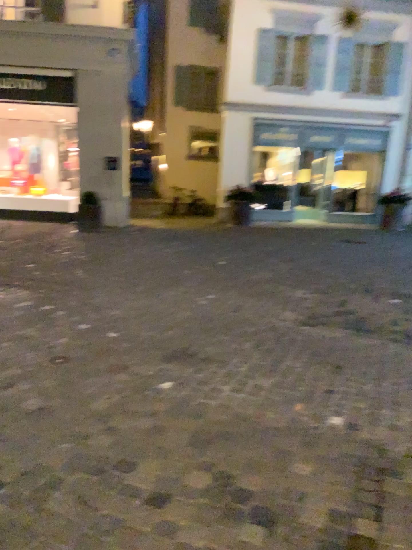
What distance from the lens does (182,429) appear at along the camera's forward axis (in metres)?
2.36

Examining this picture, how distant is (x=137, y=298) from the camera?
4.64m

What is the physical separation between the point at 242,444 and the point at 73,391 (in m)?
1.07

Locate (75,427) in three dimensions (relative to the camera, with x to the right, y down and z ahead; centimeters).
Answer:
(-67, 81, 234)

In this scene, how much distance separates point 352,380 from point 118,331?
6.02ft

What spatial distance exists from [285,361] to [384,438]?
104 centimetres

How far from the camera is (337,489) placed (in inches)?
77.4

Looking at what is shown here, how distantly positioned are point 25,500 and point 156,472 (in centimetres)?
54

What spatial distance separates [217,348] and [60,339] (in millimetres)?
1197

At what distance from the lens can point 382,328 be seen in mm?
4184

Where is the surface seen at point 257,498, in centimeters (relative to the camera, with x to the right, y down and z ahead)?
(22, 95, 190)

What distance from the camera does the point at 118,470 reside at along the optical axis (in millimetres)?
2029

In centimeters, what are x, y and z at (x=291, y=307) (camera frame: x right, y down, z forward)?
(89, 39, 467)

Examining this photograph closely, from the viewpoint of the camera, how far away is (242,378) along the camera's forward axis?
2982mm

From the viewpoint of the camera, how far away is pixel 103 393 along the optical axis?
106 inches

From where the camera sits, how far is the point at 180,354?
10.9 feet

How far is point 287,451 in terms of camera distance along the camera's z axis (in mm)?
2217

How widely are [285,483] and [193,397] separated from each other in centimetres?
83
